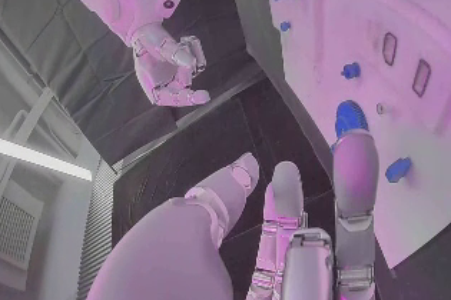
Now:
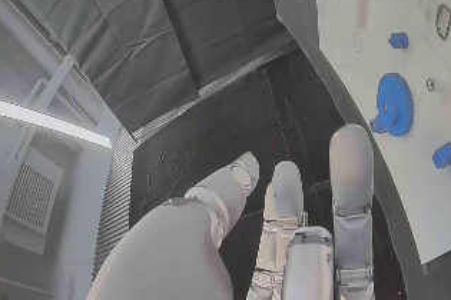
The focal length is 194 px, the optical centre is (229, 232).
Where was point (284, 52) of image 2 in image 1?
[255, 81]
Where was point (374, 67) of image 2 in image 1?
[332, 96]
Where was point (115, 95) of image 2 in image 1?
[95, 127]
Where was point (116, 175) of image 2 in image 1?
[97, 207]
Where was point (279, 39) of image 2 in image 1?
[250, 70]
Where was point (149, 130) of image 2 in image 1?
[129, 162]
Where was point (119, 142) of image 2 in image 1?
[99, 174]
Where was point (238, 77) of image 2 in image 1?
[213, 107]
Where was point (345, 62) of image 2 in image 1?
[308, 92]
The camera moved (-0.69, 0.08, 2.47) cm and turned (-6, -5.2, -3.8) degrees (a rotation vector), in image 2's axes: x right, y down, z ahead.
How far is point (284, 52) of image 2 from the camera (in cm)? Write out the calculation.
Same point in image 1: (255, 81)
Lens distortion: too large to triangulate
Depth ≈ 97.7 cm
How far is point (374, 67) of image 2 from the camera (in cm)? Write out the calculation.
Same point in image 1: (332, 96)
Lens distortion: too large to triangulate
Depth ≈ 17.3 cm
